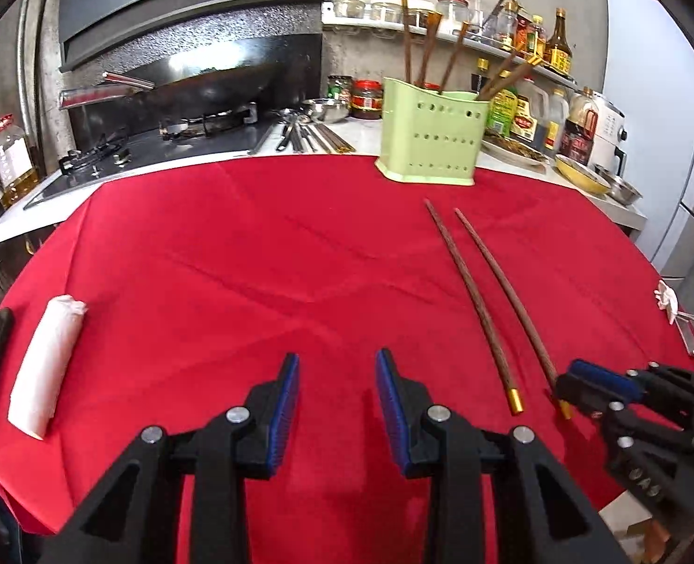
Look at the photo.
What's the camera's distance to the surface at column 420, row 529 (millimetres)? Number only. 95
Work out how far the surface at column 203, row 97 is from the camera's viewpoint. In millimetres, please. Number only. 422
how far past the surface at column 461, row 368 is the surface at column 523, row 229, depth-wise
In millimetres, please. Number only. 139
